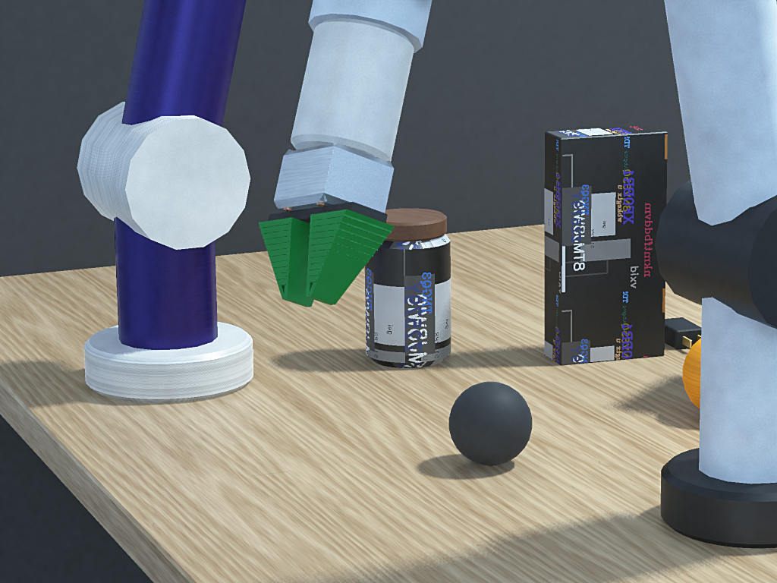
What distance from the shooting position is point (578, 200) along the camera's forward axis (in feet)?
5.958

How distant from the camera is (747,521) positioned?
4.631 feet

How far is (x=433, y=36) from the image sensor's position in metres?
2.298

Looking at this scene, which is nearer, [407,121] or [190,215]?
[190,215]

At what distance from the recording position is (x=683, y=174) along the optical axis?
2.438 metres

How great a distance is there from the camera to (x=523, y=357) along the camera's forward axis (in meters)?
1.868

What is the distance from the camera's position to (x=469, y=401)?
1.569 metres

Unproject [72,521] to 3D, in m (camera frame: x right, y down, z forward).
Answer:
(-0.305, 0.222, 2.258)

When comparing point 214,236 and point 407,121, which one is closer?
point 214,236

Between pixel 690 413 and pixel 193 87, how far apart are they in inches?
17.21

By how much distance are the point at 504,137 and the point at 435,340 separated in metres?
0.554

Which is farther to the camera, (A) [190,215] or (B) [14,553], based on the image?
(B) [14,553]

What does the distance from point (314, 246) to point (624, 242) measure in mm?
614

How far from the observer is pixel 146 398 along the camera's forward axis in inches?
68.84

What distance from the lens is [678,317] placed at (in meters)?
1.924

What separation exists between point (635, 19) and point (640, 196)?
587 mm

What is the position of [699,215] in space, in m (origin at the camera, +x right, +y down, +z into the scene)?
(0.188, -0.046, 1.413)
